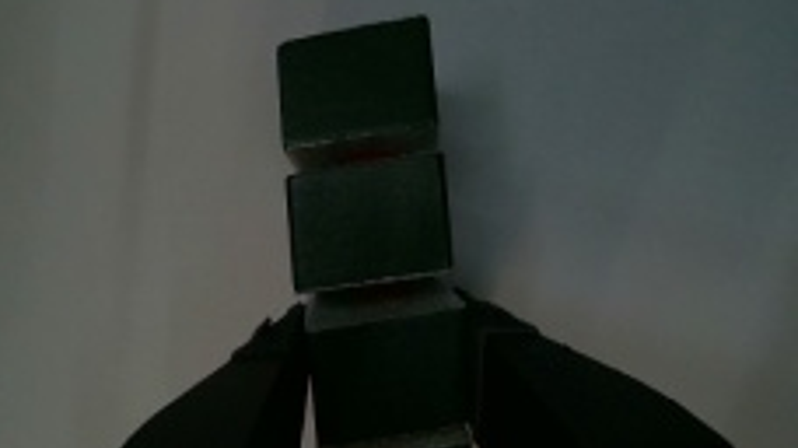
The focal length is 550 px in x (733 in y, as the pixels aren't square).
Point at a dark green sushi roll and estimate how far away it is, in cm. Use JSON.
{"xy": [365, 204], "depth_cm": 11.1}
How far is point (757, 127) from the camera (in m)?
0.146
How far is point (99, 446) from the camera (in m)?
0.216
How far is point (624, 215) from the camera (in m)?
0.157
